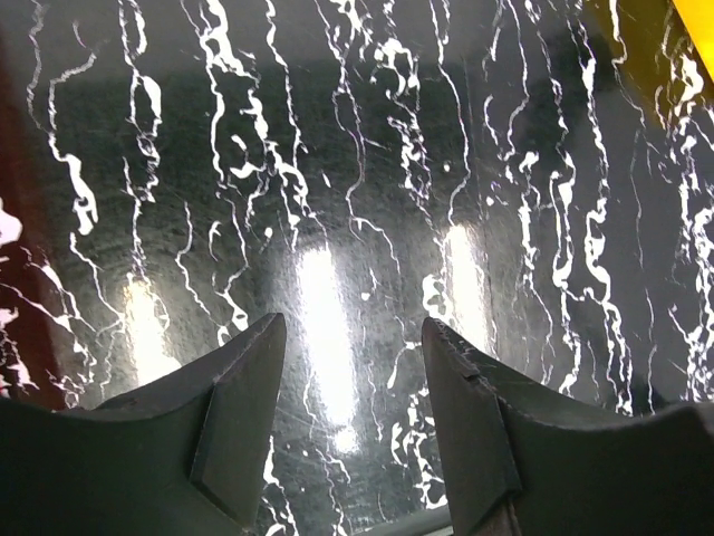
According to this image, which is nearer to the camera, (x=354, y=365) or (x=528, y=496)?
(x=528, y=496)

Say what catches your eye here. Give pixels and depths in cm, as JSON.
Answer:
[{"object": "yellow tray", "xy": [669, 22], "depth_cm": 41.5}]

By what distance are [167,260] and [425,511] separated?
0.300 m

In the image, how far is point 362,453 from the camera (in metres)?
0.357

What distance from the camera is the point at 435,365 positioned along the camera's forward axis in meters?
0.131

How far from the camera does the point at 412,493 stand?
1.221 ft

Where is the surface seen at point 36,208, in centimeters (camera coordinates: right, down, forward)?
(-21.1, -4.2, 28.2)

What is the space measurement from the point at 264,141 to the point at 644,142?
0.360m

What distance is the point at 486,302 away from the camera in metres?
0.380

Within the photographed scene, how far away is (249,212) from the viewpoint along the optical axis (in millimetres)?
320

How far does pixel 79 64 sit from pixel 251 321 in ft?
0.677

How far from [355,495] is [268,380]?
0.278 metres

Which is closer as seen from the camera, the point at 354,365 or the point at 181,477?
the point at 181,477

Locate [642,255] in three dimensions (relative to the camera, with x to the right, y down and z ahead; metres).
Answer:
(0.279, -0.017, 0.425)

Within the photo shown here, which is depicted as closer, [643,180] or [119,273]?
[119,273]

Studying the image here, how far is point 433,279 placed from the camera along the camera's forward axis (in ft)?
1.194

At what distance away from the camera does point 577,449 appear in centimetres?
4.8

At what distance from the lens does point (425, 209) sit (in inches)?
14.09
